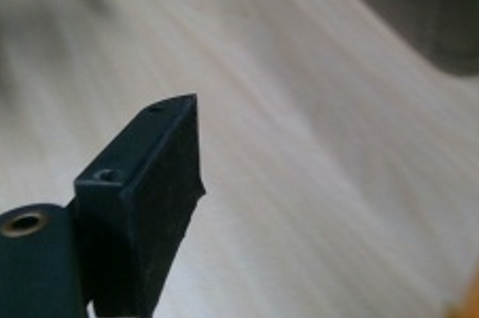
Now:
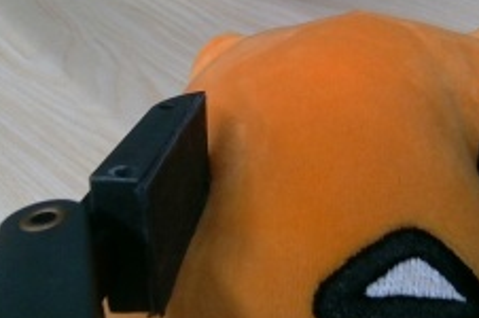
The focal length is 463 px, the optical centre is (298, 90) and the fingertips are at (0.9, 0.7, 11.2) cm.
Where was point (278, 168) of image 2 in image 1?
out of view
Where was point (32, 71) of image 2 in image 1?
[284, 127]
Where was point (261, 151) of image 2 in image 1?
out of view
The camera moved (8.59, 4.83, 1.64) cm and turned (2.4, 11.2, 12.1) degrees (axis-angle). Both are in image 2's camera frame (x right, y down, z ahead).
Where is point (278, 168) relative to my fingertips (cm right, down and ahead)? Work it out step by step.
In image 1: out of view, so can't triangulate
Depth by eye: about 9.6 cm
Right of the camera = (x - centre x) * depth / focal length = (278 - 298) * 9.6 / 463 = -0.4 cm
Down from the camera = (y - centre y) * depth / focal length = (168 - 90) * 9.6 / 463 = 1.6 cm
Offset = (right, down, depth) - fingertips = (-0.4, 1.6, 9.6) - (0.9, 0.7, 11.2) = (-1.3, 0.9, -1.6) cm
Between the fingers? yes
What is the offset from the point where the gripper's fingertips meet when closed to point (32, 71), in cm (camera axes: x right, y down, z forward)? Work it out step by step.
In image 1: (284, 127)
Lens distortion: small
Without the rotation = (284, 127) rotated by (-2.4, -11.2, -12.1) degrees = (203, 160)
Shift in x = 203 - 32 = 171 px
Pixels from centre = 203 - 298 = -95 px
Depth = (focal length * move right - pixels from centre * move ahead) / shift = (463 * 8.59 - (-95) * 1.64) / 171 = (3977.17 - (-155.8)) / 171 = 4132.97 / 171 = 24.2 cm
Right of the camera = (x - centre x) * depth / focal length = (32 - 298) * 24.2 / 463 = -13.9 cm
Down from the camera = (y - centre y) * depth / focal length = (71 - 90) * 24.2 / 463 = -1.0 cm
Offset = (right, down, depth) - fingertips = (-13.9, -1.0, 24.2) - (0.9, 0.7, 11.2) = (-14.8, -1.7, 13.0) cm
Between the fingers? no
